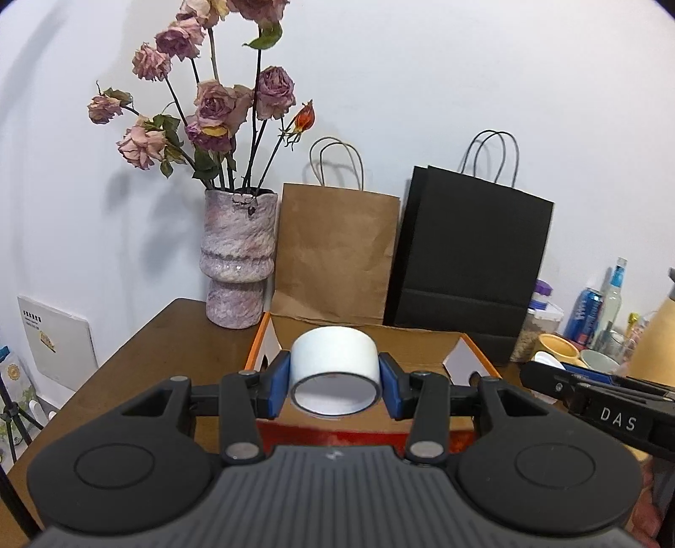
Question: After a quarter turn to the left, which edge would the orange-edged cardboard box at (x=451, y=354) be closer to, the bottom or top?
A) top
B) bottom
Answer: A)

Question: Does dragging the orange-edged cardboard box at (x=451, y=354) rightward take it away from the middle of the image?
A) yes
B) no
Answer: A)

